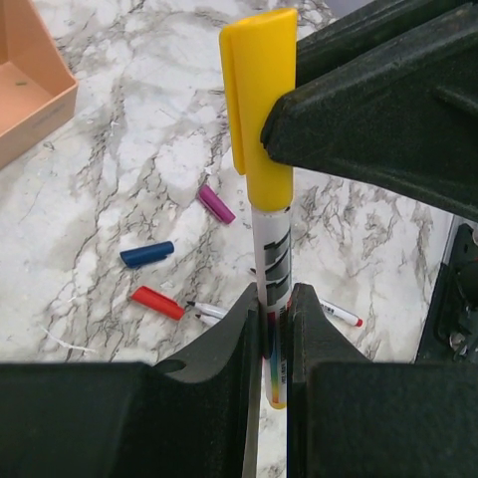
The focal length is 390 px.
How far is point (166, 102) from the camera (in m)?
0.379
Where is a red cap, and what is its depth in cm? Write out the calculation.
Location: (145, 296)
Edges: (136, 291), (182, 314)
Apparent span = sqrt((182 - 136)**2 + (314 - 291)**2) = 51 px
Physical span ~ 4.0 cm
Distance from the camera = focal length * physical span / apparent span = 390 * 4.0 / 51 = 30.6 cm
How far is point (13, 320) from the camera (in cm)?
26.0
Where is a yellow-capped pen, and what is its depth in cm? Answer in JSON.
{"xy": [258, 45], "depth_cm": 6.8}
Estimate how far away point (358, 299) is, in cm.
43.1
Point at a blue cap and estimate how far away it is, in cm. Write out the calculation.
Location: (147, 254)
Edges: (123, 260), (174, 249)
Apparent span = sqrt((174 - 123)**2 + (260 - 249)**2) = 52 px
Physical span ~ 4.0 cm
Distance from the camera = focal length * physical span / apparent span = 390 * 4.0 / 52 = 30.0 cm
